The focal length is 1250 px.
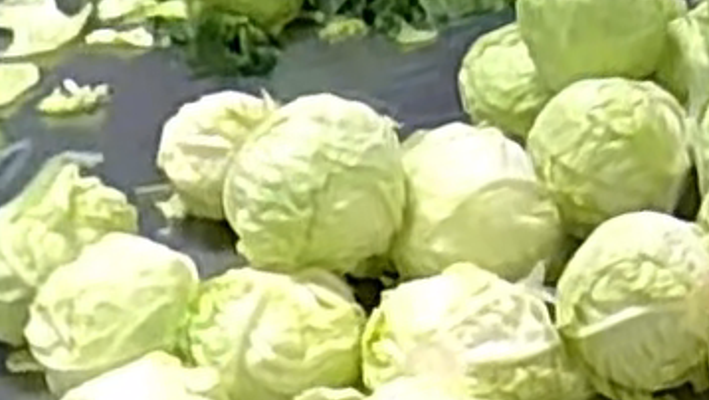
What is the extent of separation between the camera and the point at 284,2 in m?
1.400

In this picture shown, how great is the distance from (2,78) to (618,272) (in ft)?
2.811

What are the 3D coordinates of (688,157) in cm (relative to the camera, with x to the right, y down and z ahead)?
(25.0, -3.3, 91.9)

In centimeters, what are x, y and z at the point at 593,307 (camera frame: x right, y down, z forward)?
(15.0, 6.8, 77.6)

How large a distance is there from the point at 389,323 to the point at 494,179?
0.465ft

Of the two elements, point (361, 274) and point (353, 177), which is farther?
point (361, 274)

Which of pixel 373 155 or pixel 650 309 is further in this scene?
pixel 373 155

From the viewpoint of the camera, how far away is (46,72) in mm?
1426

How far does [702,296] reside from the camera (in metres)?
0.763

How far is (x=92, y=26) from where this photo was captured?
4.948 feet

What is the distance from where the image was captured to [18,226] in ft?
3.167

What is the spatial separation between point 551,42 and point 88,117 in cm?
58.1

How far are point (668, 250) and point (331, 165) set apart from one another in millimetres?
232

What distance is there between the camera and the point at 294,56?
1382 millimetres

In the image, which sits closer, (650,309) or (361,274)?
(650,309)

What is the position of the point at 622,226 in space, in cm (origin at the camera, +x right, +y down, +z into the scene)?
(17.3, 1.7, 79.7)

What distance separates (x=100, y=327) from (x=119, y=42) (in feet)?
2.176

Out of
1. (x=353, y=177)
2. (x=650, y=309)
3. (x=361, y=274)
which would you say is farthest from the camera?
(x=361, y=274)

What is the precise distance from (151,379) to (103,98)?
0.634m

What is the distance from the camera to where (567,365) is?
82.7cm

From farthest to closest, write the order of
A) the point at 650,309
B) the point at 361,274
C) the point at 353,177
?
the point at 361,274, the point at 353,177, the point at 650,309

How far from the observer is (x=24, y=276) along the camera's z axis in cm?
94.8

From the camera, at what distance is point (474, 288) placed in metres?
0.782
